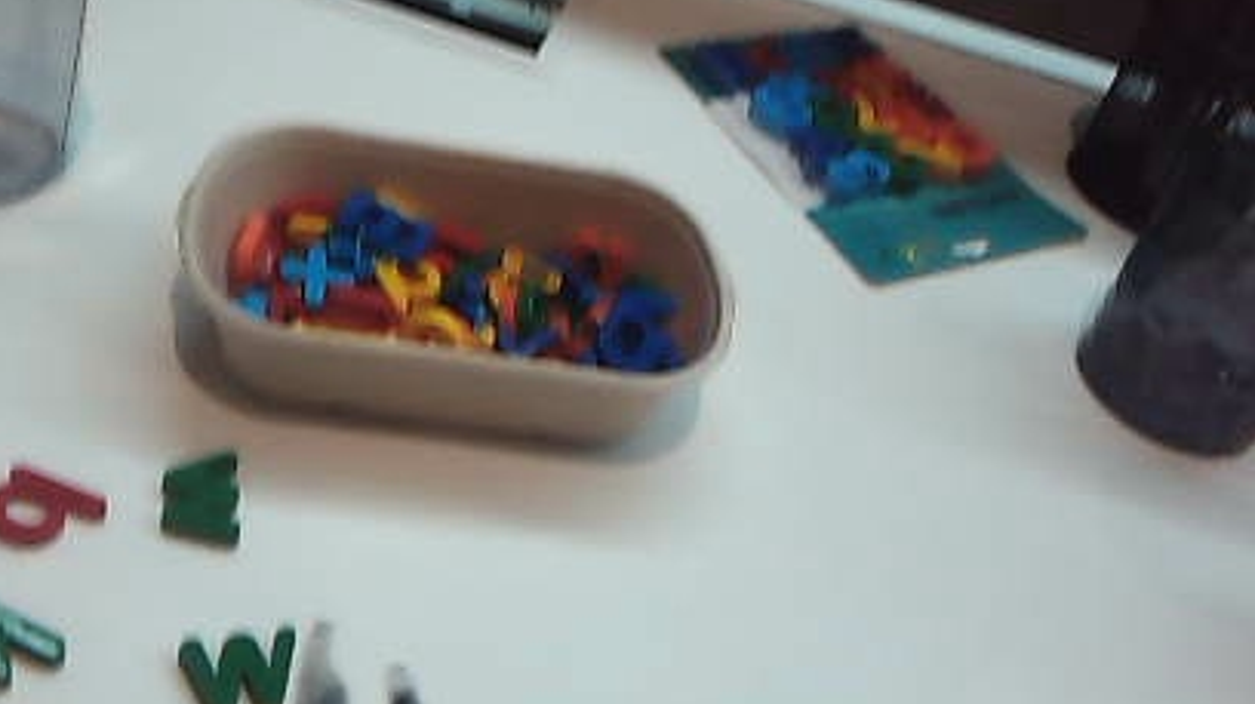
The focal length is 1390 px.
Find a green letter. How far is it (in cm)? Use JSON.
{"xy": [232, 671], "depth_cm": 38.8}
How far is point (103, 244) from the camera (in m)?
0.519
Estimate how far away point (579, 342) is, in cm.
48.0
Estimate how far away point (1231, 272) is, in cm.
49.9
